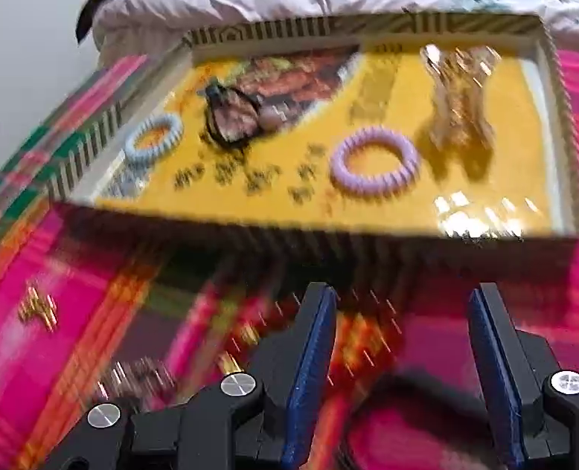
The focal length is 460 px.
What depth does the camera see the point at (22, 99) at in millimetres?
1285 millimeters.
What depth does the camera see the point at (292, 310) at in millimetres?
217 millimeters.
What depth does the camera see the point at (446, 168) at in millimetres?
250 millimeters.
What depth does the camera see the point at (131, 400) at in millimetres?
207 millimeters.
What depth does the camera see the point at (328, 42) at in millimetres?
376 millimeters.
What depth does the camera see the point at (513, 163) at in millimetres?
240 millimeters.
